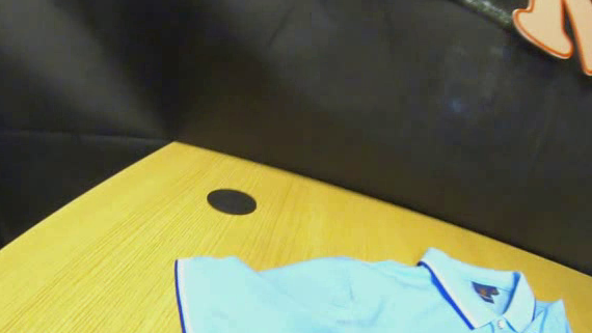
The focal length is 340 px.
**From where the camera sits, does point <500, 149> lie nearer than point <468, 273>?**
nope

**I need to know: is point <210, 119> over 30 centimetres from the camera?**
yep

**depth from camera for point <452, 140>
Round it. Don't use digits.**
thirty-nine centimetres

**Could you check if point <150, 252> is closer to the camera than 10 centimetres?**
nope

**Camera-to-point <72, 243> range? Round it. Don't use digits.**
twenty centimetres

